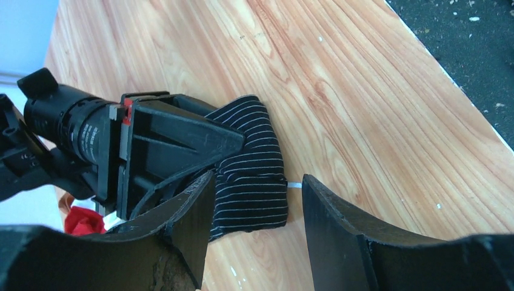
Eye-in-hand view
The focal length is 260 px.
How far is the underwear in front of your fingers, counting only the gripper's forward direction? 0.028 m along the approach axis.
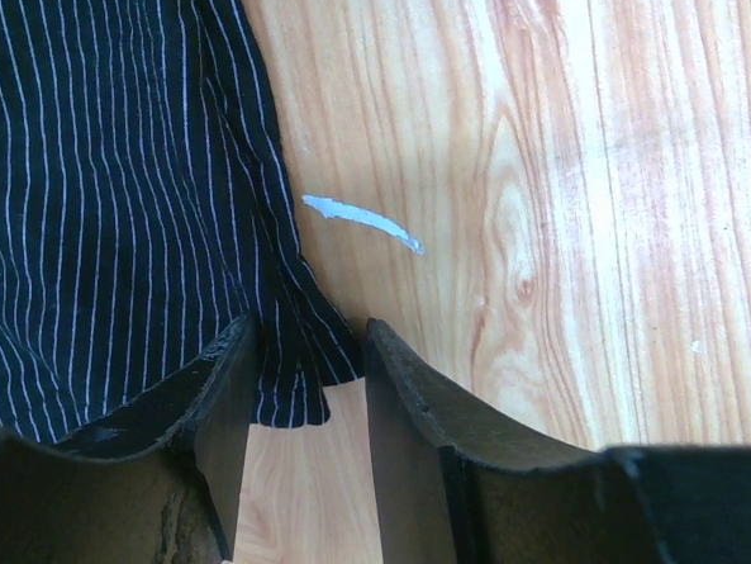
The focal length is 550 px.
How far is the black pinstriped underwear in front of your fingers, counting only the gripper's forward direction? 0.033 m along the approach axis.
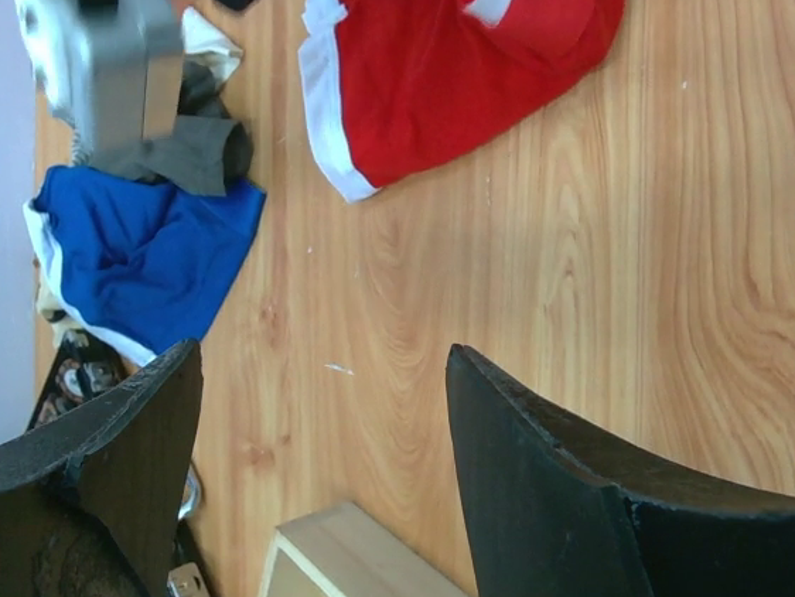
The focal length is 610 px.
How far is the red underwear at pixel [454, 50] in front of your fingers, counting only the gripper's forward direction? 0.165 m along the approach axis.
